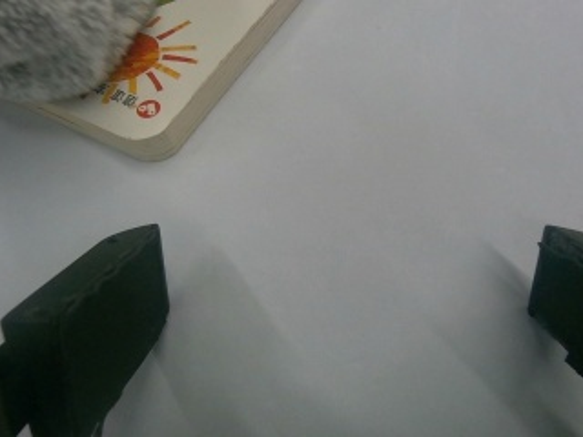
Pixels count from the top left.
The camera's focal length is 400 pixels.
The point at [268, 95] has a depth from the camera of thirteen centimetres.
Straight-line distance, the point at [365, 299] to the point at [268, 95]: seven centimetres.
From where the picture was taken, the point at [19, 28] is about ten centimetres away.
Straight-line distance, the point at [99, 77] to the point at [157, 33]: three centimetres.
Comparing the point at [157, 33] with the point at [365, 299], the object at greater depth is the point at [157, 33].
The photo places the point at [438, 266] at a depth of ten centimetres.
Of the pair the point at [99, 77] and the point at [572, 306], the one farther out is the point at [99, 77].
